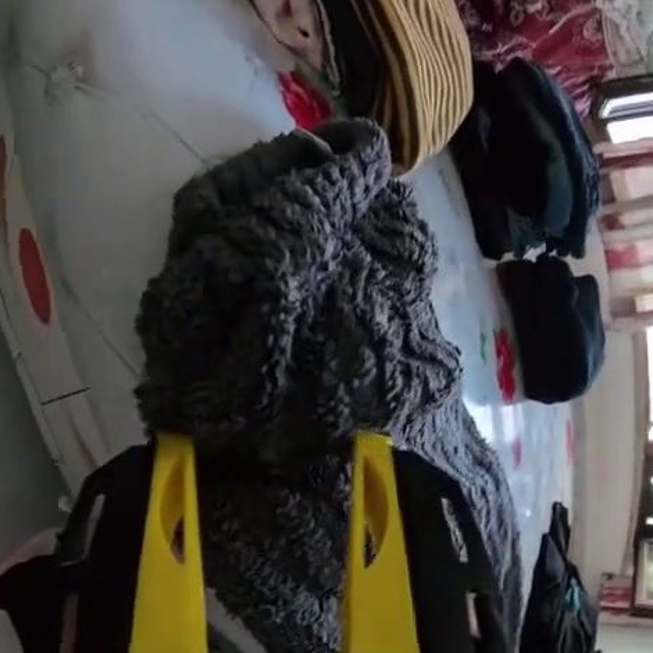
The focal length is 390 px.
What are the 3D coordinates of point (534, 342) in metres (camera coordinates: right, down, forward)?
(0.493, 0.016, 0.874)

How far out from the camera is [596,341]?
0.86 m

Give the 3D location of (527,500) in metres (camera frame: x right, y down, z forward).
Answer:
(0.536, 0.418, 0.878)

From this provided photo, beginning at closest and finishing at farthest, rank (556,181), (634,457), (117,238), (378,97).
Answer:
(117,238) → (378,97) → (556,181) → (634,457)

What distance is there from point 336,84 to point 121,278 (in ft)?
1.06

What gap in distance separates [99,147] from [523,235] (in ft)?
2.79

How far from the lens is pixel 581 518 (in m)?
2.31

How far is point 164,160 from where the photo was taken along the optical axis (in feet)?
0.73

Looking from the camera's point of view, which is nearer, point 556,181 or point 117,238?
point 117,238

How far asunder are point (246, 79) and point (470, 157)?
0.58 metres

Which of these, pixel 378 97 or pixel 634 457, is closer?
pixel 378 97

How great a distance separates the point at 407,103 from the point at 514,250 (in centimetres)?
60.4

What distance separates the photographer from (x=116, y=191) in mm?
217

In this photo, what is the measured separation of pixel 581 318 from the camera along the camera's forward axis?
80.9cm

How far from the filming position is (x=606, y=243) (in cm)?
198.6

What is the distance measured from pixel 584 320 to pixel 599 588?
2.90 m

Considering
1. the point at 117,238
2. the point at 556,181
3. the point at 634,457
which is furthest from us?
the point at 634,457

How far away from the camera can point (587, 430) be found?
2194mm

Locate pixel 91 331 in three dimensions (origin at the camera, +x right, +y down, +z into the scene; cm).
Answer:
(-15.5, -0.4, 23.3)

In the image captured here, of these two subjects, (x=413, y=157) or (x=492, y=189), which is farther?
(x=492, y=189)

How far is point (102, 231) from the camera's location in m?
0.22

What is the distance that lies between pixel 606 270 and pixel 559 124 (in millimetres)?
1799

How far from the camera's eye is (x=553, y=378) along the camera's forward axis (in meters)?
0.84
